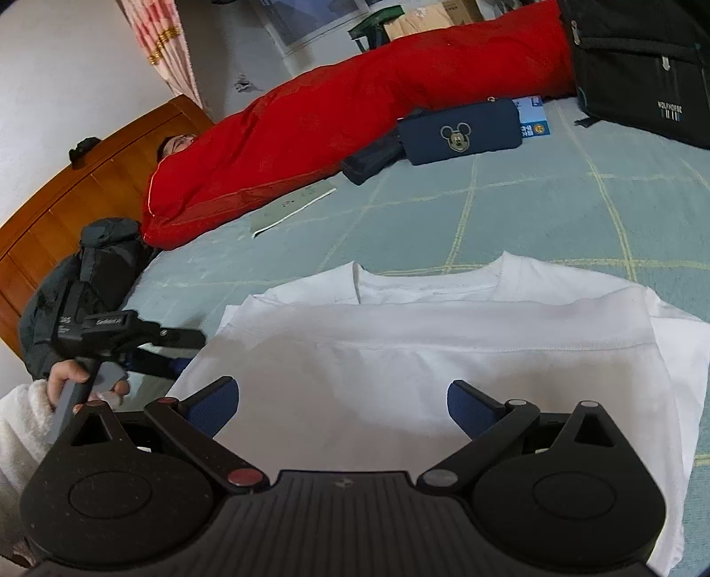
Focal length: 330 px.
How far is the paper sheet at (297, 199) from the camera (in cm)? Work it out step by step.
Physical size ~ 19.0 cm
Edges: (249, 228), (329, 181)
Size in pixels = sqrt((329 - 249)**2 + (228 - 181)**2) = 93 px
Depth = focal length * physical size / size in pixels = 330 * 19.0 / 93 = 67.4 cm
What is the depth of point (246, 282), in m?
0.459
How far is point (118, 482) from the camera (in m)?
0.046
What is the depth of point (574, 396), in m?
0.126
